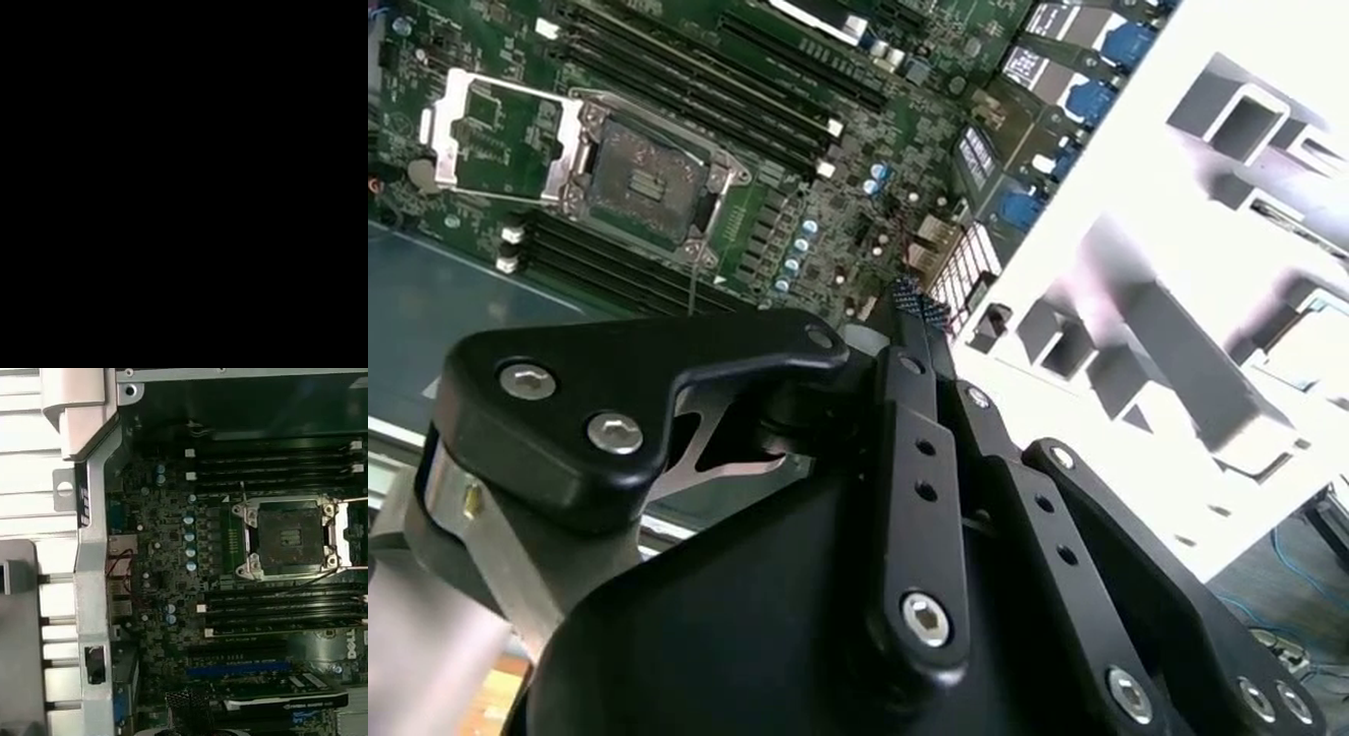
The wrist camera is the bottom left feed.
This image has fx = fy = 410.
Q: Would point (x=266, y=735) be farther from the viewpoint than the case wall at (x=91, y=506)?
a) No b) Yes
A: b
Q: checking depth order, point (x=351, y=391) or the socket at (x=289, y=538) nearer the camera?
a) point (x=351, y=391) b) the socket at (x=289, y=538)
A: a
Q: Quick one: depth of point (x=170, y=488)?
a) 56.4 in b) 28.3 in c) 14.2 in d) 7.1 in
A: c
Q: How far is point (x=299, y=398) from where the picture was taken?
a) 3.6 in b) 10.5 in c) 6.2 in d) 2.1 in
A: b
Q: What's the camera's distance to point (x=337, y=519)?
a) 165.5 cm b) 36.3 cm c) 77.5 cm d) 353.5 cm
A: b
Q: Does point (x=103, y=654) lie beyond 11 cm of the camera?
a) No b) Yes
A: b
